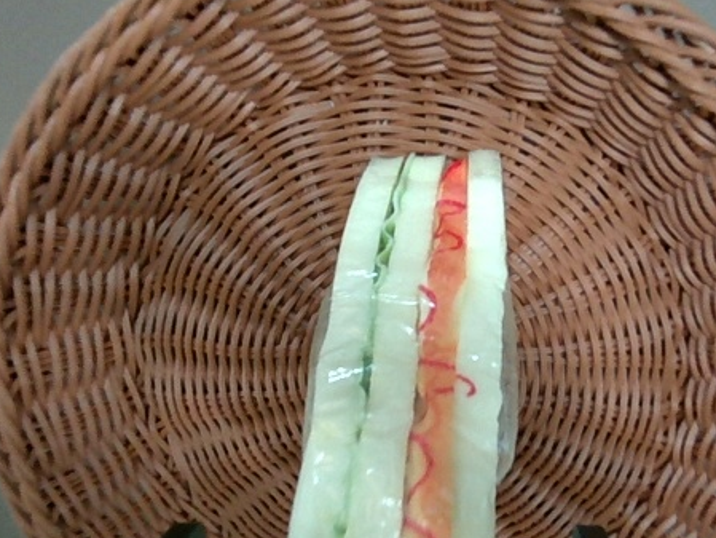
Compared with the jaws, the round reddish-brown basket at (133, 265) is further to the left in the image.
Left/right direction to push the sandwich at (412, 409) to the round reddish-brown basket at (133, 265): left.
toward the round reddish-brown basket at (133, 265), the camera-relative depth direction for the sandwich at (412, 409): farther
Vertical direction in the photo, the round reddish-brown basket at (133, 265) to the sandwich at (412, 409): down.
